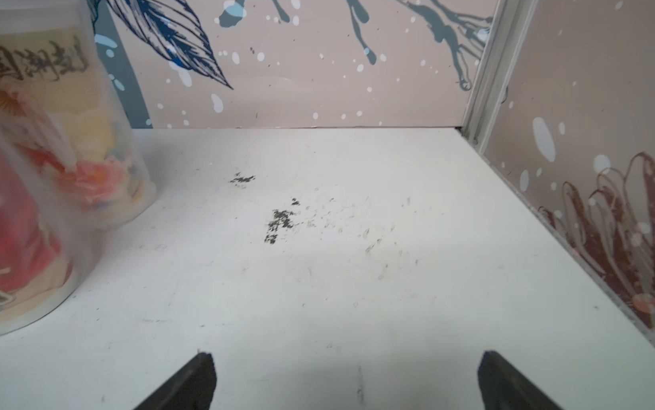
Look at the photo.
In the real scene, the surface at (284,11) and the surface at (361,328) are separated by 16.4 inches, point to point.
Of the surface at (596,399) and the surface at (617,322), nearest the camera position is the surface at (596,399).
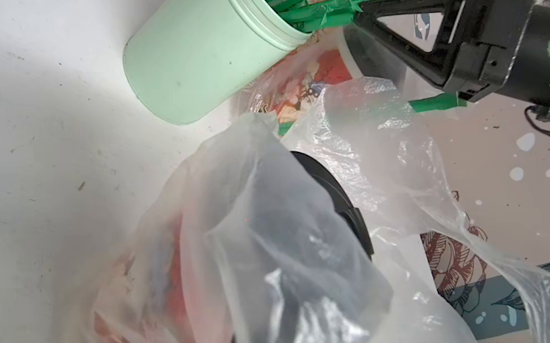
In the real scene, the surface at (477,21) and the surface at (540,213) are separated by 23.6 inches, point to point.
Of the surface at (81,167) and the surface at (278,337), nearest the camera position is the surface at (278,337).
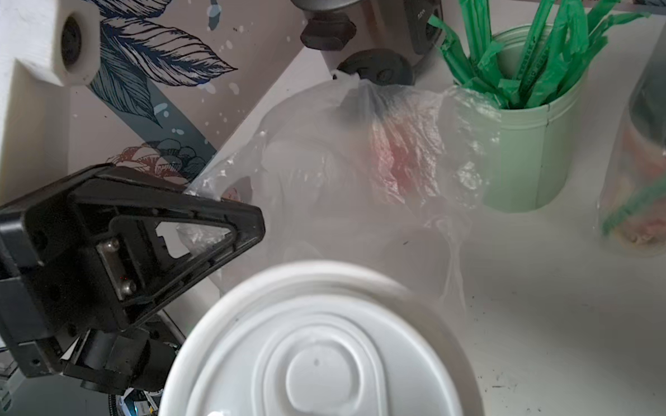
In the real scene, the surface at (127,234) and the surface at (66,189) are separated by 1.1 inches, point to point.
Of the surface at (127,137) and the surface at (285,293), nearest the camera position is the surface at (285,293).
